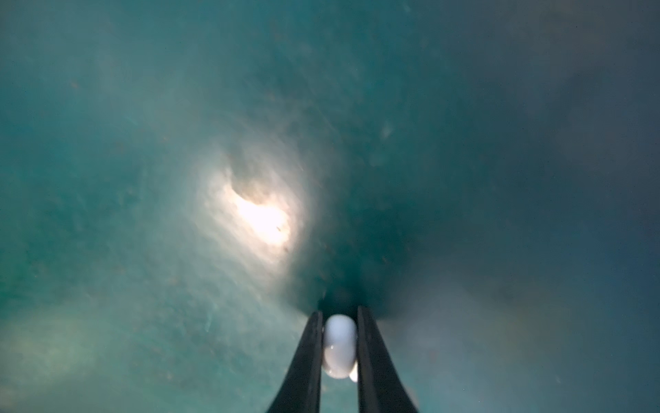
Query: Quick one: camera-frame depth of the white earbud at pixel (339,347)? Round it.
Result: ~8 cm
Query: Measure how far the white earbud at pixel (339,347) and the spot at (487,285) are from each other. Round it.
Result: ~6 cm
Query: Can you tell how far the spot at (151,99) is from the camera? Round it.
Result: ~8 cm
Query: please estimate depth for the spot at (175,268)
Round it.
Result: ~10 cm
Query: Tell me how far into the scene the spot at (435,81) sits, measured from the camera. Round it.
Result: ~7 cm
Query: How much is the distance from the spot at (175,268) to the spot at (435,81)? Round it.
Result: ~12 cm
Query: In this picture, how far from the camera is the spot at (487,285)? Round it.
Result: ~9 cm
